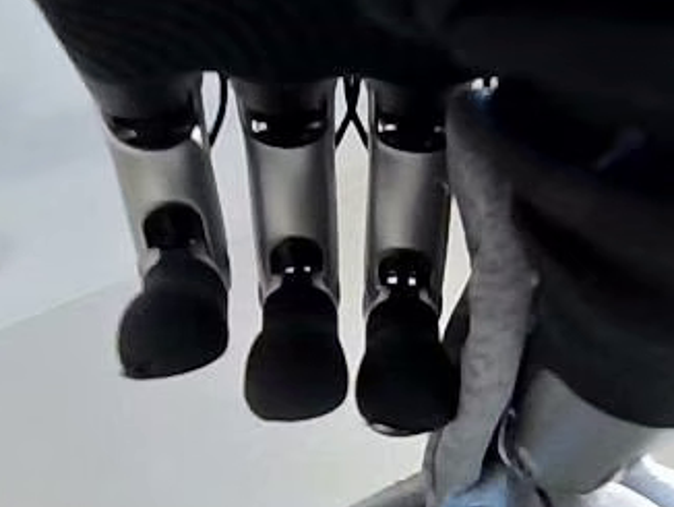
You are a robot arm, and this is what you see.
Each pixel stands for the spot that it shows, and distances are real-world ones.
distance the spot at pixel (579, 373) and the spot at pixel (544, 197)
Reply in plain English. Just about 3.1 centimetres.
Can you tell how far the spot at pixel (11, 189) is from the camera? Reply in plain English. Its depth is about 46.4 centimetres.
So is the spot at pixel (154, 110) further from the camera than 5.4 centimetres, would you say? Yes.
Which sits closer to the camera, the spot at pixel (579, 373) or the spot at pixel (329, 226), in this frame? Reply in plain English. It's the spot at pixel (579, 373).
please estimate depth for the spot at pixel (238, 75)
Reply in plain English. Somewhere near 8.9 centimetres.
